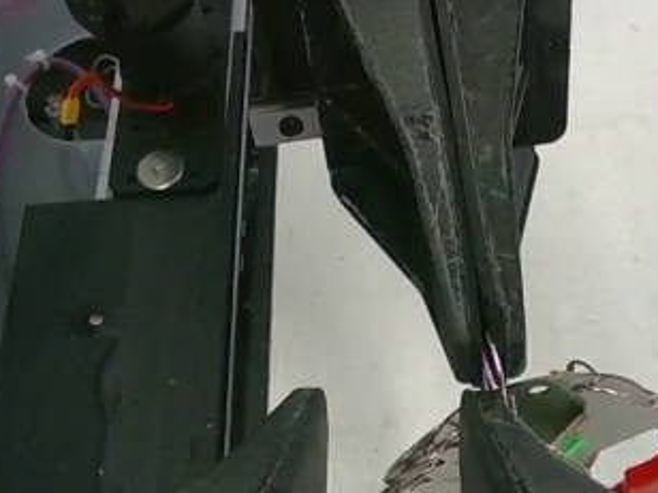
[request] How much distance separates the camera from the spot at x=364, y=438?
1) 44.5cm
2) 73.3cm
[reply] 1
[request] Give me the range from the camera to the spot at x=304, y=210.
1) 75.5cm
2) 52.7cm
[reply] 2
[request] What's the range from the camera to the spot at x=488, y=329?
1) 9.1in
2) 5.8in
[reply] 2
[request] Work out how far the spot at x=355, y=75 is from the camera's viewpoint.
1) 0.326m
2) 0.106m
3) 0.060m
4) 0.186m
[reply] 4
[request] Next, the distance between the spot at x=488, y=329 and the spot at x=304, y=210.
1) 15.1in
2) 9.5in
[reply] 1
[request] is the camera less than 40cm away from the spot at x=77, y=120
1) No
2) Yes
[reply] 1
